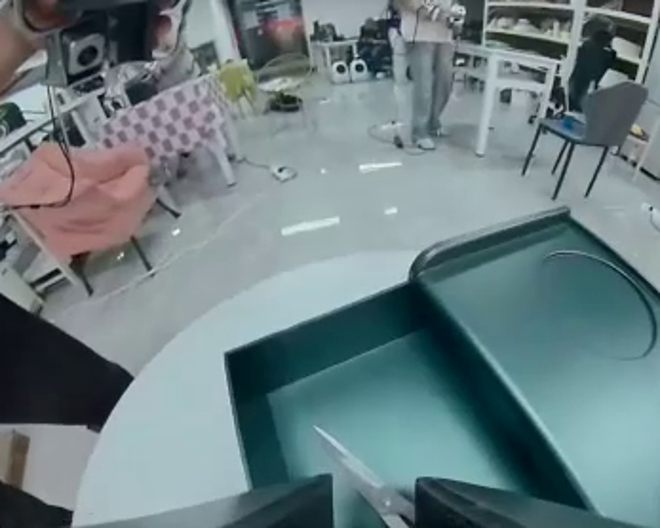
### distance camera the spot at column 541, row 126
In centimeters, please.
That's 164.0 cm.

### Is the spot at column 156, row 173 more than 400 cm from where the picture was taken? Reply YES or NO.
NO

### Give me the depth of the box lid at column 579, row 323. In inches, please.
About 6.3 in.

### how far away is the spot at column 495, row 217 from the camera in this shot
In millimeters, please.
Roughly 1598 mm from the viewpoint.

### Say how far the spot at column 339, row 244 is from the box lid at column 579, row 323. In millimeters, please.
Roughly 1372 mm in a straight line.

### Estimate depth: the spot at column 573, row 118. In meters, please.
Roughly 1.459 m from the viewpoint.

